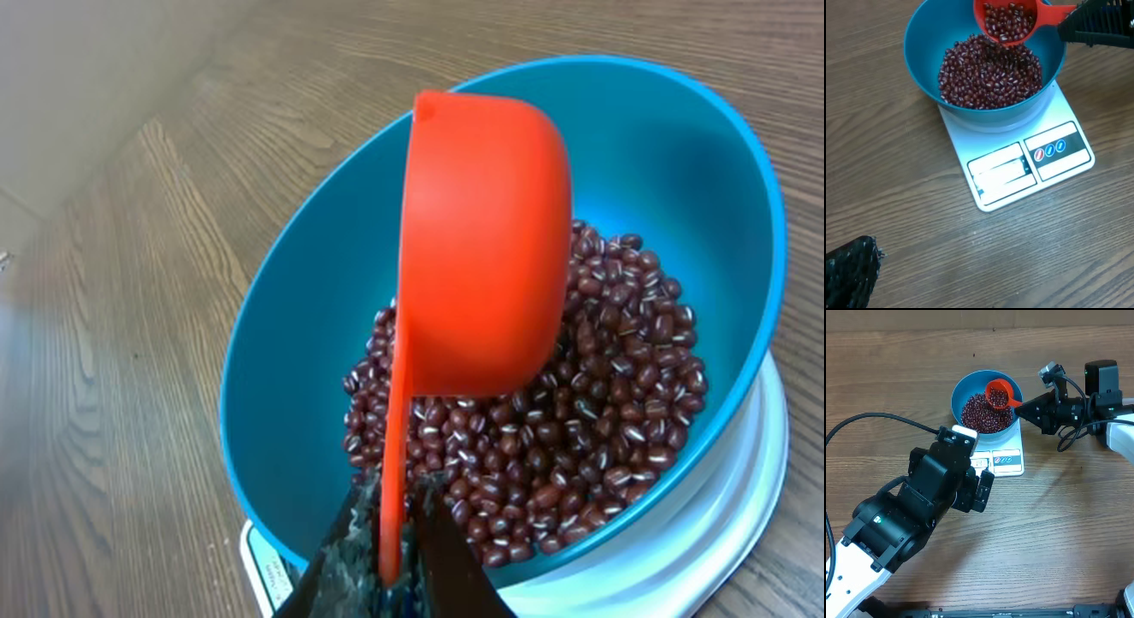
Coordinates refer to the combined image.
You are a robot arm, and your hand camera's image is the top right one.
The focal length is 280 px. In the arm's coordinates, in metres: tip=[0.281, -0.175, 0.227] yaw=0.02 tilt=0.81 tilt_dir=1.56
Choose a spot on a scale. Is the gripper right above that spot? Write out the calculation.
Scale: pixel (1022, 167)
Going straight down, the gripper lands at: (1006, 256)
Gap right in the image ≈ 0.016 m
Gap up in the image ≈ 0.099 m
Image right, in the arm's axes = (cos(yaw), sin(yaw)) = (cos(0.02), sin(0.02)) = (1.000, 0.020)
Image up, in the arm's axes = (-sin(yaw), cos(yaw)) = (-0.020, 1.000)
Move = gap right · image right + gap up · image up = 0.016 · (1.000, 0.020) + 0.099 · (-0.020, 1.000) = (0.014, 0.099) m
New position = tip + move = (0.281, -0.175) + (0.014, 0.099) = (0.295, -0.076) m
Distance to move = √(0.014² + 0.099²) = 0.100 m
Lined up (within 0.02 m)? 0.100 ≥ 0.02, so no
